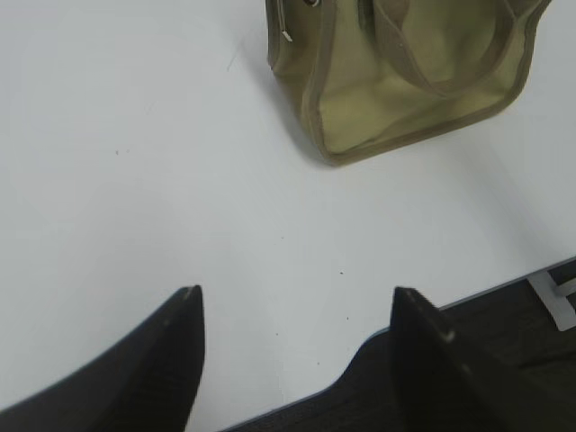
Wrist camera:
The estimated depth of the bag at (405, 81) from the camera is 39 cm.
From where the picture was taken, the spot at pixel (472, 346) is about 9 cm away.
Measured in 3D, the distance from the bag at (405, 81) to the spot at pixel (472, 346) is 33 cm.
The spot at pixel (232, 306) and the spot at pixel (153, 55) sit about 30 cm from each other.
Relative to the camera, the spot at pixel (457, 49) sits at a depth of 39 cm.
Seen from the camera, the spot at pixel (265, 197) lies at a depth of 41 cm.
Looking at the spot at pixel (232, 306) and the spot at pixel (153, 55), the one further back is the spot at pixel (153, 55).
